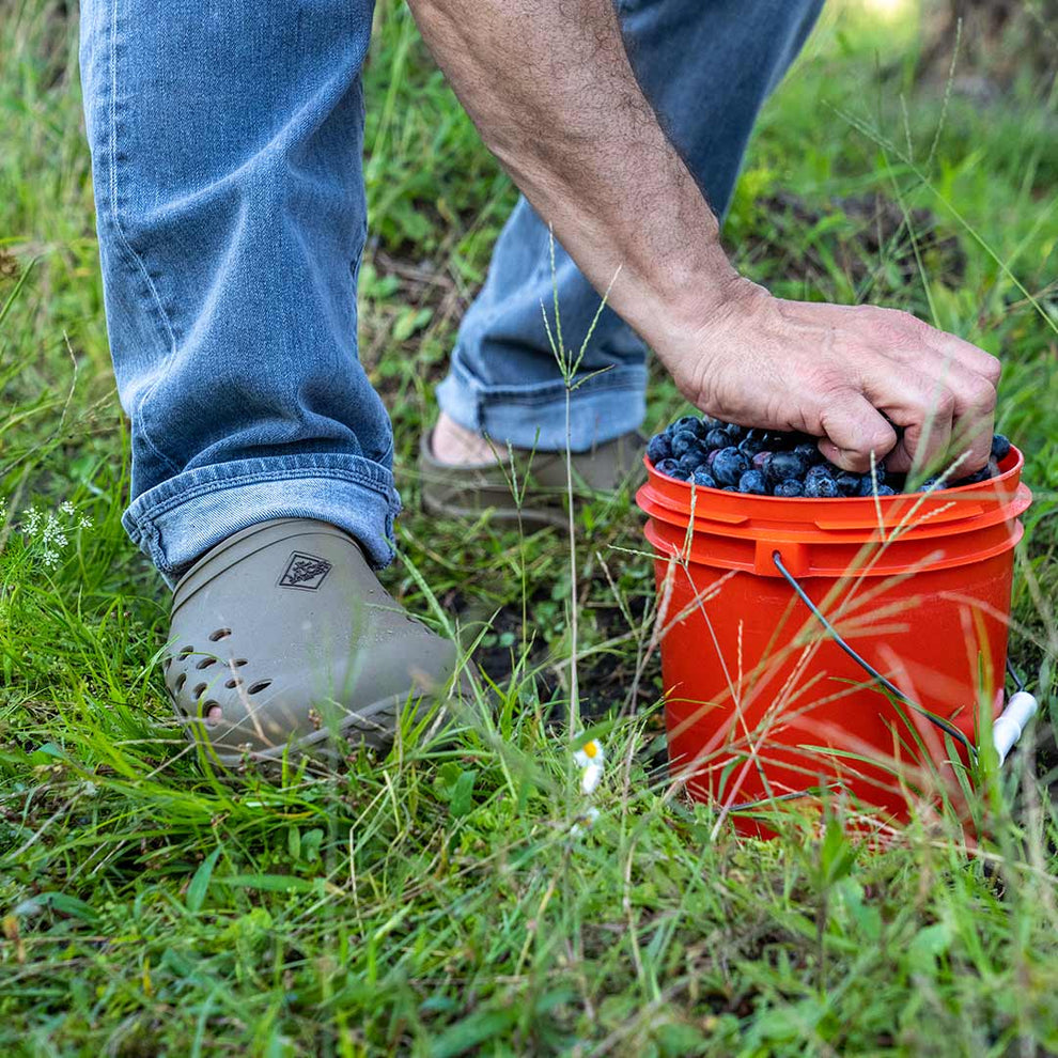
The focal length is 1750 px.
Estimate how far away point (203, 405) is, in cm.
84.1
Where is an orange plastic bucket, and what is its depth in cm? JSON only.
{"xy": [794, 669], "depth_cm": 81.9}
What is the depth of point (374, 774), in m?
0.748
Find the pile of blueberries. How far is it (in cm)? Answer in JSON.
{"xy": [778, 463], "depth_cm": 81.9}
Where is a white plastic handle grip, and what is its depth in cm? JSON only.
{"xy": [1012, 722], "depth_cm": 82.8}
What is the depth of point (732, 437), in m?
0.868
